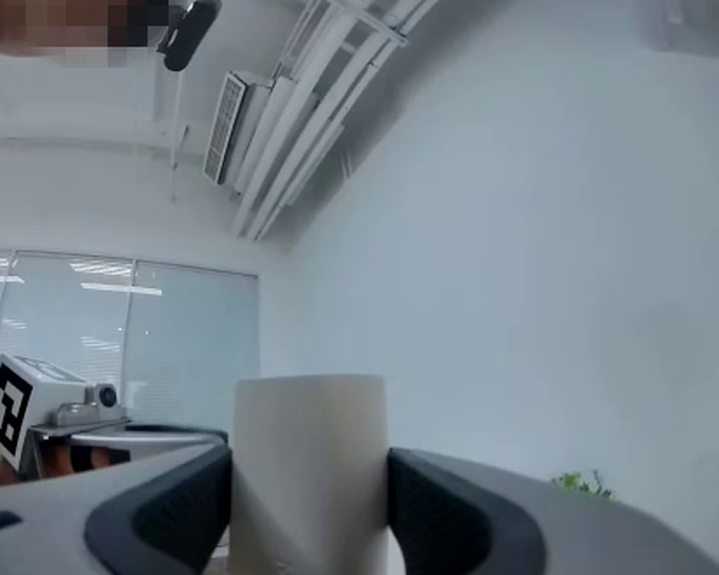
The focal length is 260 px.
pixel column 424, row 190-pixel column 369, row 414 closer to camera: pixel column 369, row 414
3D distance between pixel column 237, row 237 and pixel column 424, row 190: 5.8 ft
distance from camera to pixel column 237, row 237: 7.4 ft
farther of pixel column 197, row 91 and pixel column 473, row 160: pixel column 197, row 91
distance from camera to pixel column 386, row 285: 4.4 ft
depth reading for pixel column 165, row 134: 6.0 ft
